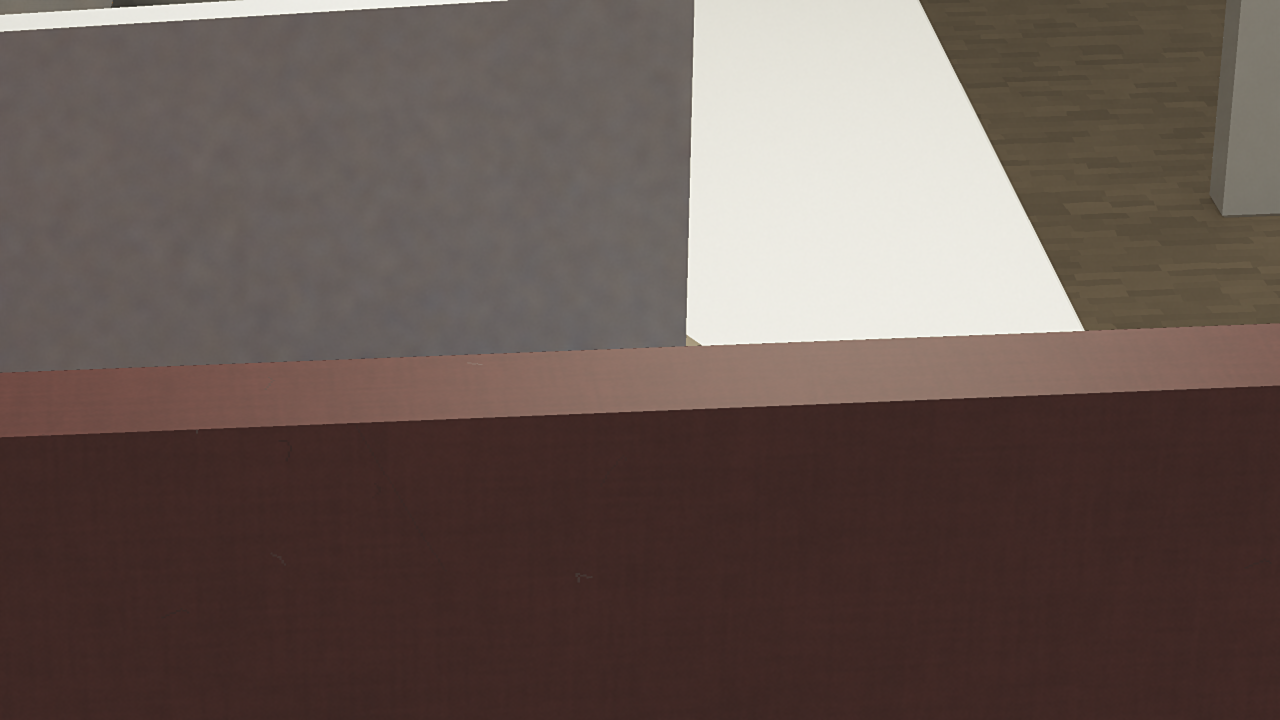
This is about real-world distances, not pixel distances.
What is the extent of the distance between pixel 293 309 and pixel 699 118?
0.487 metres

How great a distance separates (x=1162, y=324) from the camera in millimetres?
3100

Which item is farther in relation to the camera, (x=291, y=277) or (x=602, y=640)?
(x=291, y=277)

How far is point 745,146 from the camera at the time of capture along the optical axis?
5.138 feet

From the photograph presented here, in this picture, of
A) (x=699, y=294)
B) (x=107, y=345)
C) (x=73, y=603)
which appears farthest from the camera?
(x=699, y=294)

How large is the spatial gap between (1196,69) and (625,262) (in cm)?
248.4

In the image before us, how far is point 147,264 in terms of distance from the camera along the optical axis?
111.0cm

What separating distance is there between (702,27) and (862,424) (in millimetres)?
1113

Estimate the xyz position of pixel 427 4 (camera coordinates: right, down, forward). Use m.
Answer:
(-0.057, -0.096, 1.094)

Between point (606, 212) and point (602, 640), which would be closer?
point (602, 640)

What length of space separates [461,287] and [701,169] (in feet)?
1.386

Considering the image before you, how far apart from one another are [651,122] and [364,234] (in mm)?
85

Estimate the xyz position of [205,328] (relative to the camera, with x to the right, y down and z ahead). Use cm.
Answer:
(-12.1, -0.9, 112.2)

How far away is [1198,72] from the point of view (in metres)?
3.558

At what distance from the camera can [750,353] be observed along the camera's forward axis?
1.920ft

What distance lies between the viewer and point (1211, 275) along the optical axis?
3181 mm

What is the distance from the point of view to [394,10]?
1092mm

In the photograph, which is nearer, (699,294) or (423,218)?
(423,218)

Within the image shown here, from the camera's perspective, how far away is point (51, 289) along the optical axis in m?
1.107

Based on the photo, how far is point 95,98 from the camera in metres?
1.085

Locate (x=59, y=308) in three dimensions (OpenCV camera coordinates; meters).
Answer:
(-0.159, -0.014, 1.110)

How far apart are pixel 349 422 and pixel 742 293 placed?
88.8 centimetres

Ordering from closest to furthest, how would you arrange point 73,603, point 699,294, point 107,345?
point 73,603 → point 107,345 → point 699,294
